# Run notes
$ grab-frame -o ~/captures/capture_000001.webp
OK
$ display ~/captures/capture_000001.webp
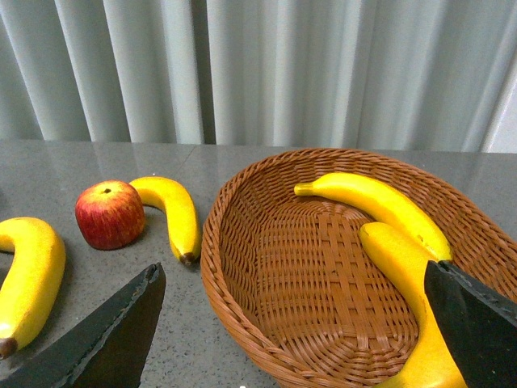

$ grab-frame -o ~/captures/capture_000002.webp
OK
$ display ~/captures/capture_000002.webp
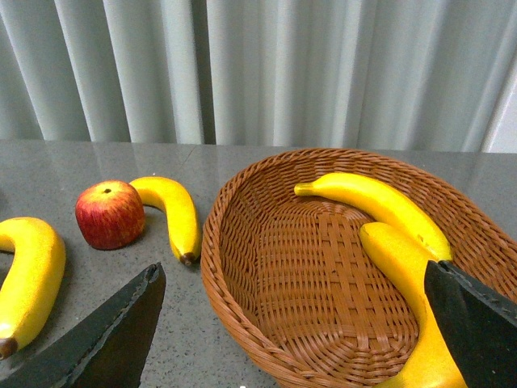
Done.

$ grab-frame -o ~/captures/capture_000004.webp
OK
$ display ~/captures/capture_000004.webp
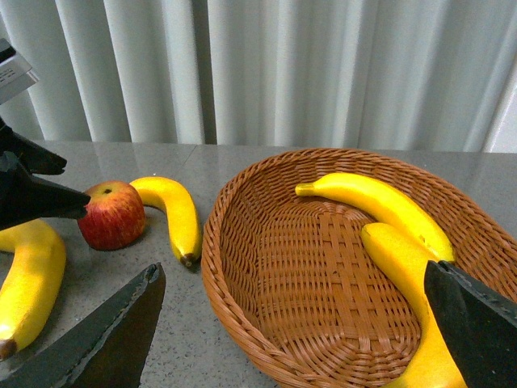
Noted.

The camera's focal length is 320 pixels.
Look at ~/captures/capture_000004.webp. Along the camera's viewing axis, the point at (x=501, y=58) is 53.1 centimetres out.
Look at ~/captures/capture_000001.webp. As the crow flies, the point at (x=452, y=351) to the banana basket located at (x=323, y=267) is 22.4 centimetres.
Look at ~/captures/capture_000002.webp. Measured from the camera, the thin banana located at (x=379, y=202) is 35.9 centimetres away.
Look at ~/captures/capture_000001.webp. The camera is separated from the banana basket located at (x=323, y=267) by 31.1 centimetres.
